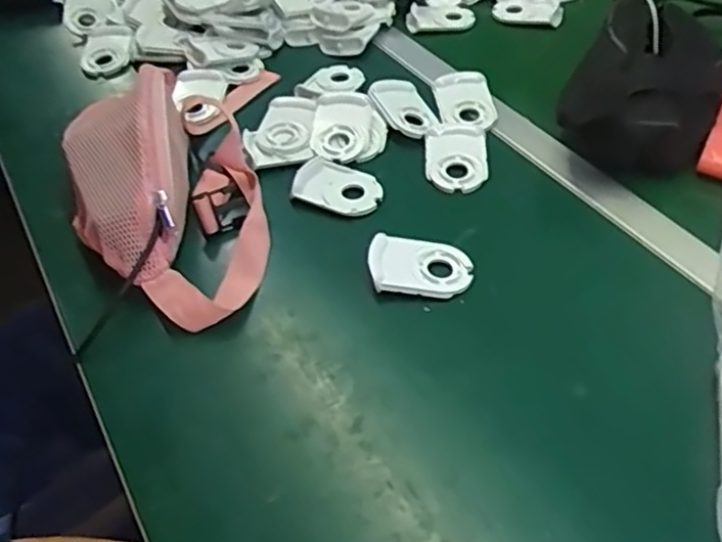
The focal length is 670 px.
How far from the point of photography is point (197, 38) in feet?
2.697

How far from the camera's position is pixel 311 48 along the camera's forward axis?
2.760 ft

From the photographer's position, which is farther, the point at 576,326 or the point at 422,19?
the point at 422,19

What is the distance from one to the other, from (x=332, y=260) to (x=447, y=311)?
105 millimetres

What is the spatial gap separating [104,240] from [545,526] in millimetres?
387

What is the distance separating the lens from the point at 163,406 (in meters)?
0.467

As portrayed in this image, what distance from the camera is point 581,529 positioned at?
0.416m

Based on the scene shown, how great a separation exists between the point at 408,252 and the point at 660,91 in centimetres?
26.2

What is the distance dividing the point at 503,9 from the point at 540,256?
0.453 m

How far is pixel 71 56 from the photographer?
32.76 inches

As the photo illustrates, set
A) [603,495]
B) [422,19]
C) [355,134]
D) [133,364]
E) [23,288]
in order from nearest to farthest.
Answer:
1. [603,495]
2. [133,364]
3. [355,134]
4. [422,19]
5. [23,288]

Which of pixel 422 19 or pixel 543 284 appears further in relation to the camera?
pixel 422 19

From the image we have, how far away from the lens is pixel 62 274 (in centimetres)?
55.7

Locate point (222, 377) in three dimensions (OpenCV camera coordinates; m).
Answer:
(-0.100, 0.077, 0.488)

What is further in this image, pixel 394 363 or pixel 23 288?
pixel 23 288

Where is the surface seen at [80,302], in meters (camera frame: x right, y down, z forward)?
(-0.226, 0.025, 0.543)

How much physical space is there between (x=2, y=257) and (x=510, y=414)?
153.7cm

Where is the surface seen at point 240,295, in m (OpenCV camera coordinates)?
(-0.095, 0.019, 0.531)

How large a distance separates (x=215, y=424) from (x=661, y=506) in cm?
29.2

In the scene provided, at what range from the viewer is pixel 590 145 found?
0.612m

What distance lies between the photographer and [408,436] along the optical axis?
456 millimetres

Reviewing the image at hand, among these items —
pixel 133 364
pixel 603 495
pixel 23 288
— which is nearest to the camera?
pixel 603 495

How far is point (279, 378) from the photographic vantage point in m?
0.489
